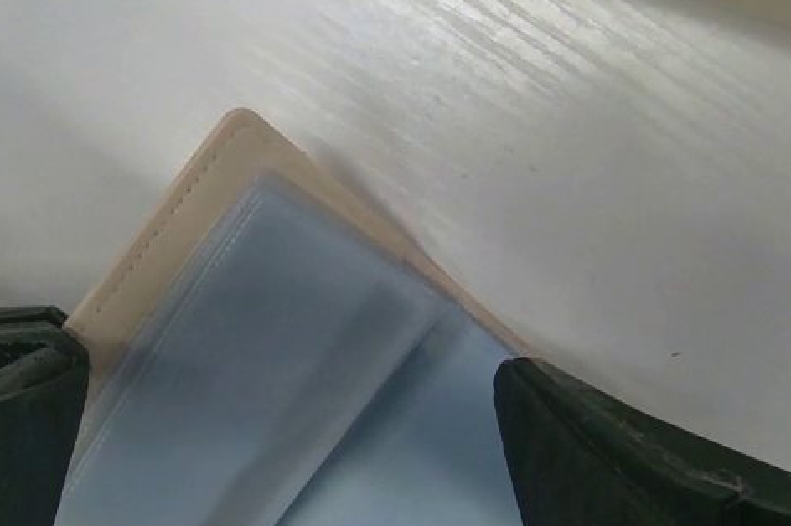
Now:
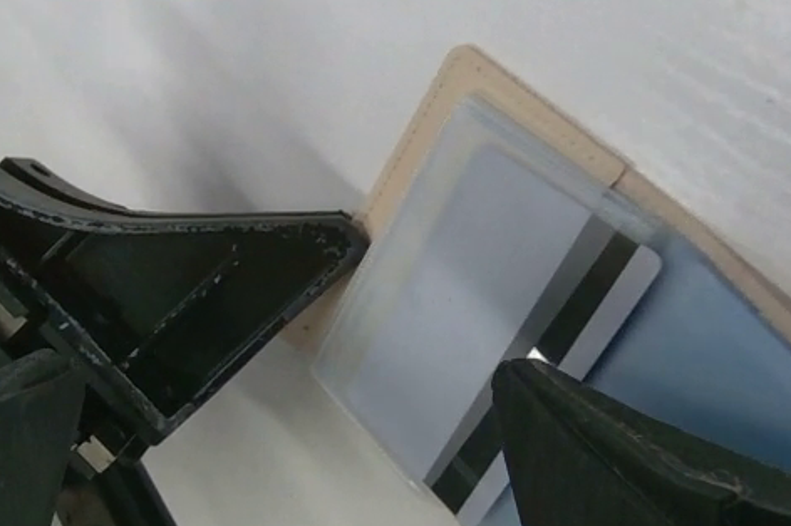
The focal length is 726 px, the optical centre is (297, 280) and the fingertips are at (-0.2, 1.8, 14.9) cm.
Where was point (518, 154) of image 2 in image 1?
[315, 228]
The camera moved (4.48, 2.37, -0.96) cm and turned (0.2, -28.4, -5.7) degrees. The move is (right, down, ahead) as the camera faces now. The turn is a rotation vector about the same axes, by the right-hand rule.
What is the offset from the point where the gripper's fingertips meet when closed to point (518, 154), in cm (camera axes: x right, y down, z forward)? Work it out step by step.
Match in image 1: (315, 228)
Lens distortion: small
Without the rotation = (315, 228) rotated by (-0.2, 28.4, 5.7) degrees = (719, 245)
Disparity in x = 719 - 518 = 201 px
Pixels from centre = 719 - 297 = 422 px
Depth = (focal length * move right - pixels from centre * move ahead) / disparity = (726 * 4.48 - 422 * (-0.96)) / 201 = (3252.48 - (-405.12)) / 201 = 3657.6 / 201 = 18.2 cm
Right of the camera = (x - centre x) * depth / focal length = (518 - 297) * 18.2 / 726 = 5.5 cm
Down from the camera = (y - centre y) * depth / focal length = (154 - 280) * 18.2 / 726 = -3.2 cm
Offset = (right, down, depth) - fingertips = (5.5, -3.2, 18.2) - (-0.2, 1.8, 14.9) = (5.7, -5.0, 3.3) cm
Is that point where the fingertips would close? no
